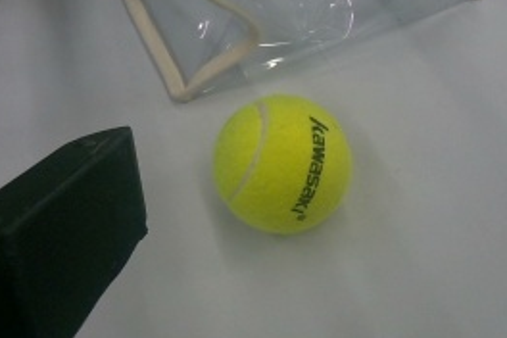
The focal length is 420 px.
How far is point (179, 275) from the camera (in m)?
0.207
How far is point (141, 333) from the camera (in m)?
0.192
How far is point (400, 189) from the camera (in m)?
0.233
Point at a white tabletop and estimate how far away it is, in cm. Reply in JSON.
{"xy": [450, 300], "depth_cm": 19.9}
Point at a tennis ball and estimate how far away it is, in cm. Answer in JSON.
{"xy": [283, 164], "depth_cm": 17.4}
